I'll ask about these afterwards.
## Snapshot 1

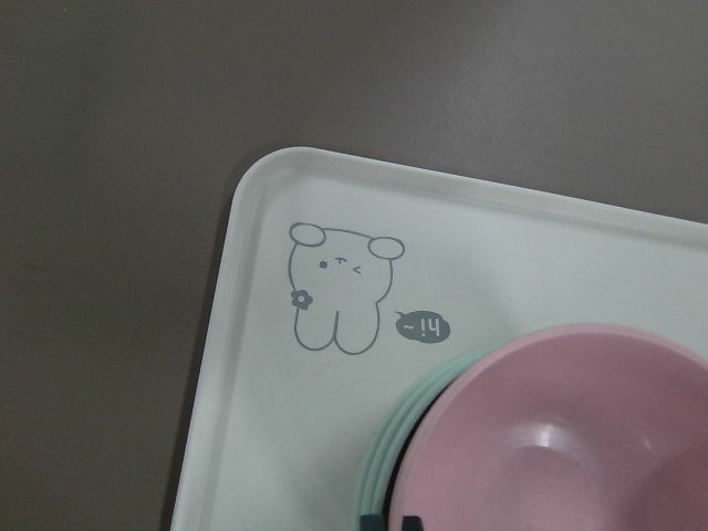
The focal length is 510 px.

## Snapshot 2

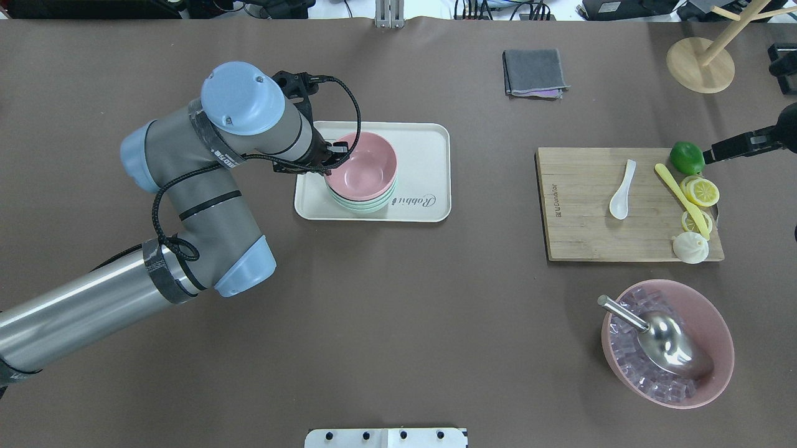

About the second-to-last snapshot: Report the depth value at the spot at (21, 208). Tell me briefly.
Close to 9.6in.
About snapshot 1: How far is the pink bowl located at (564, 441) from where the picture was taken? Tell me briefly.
The camera is 8.6in from the pink bowl located at (564, 441).
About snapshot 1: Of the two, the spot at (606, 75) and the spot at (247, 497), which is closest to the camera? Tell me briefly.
The spot at (247, 497) is nearer the lens.
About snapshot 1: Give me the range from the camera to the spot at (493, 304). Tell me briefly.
About 10.7in from the camera.
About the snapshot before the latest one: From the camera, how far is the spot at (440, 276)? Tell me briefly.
Around 10.6in.
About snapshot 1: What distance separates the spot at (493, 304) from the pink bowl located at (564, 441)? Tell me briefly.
Estimated: 3.1in.
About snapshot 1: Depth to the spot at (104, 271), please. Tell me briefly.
About 9.6in.
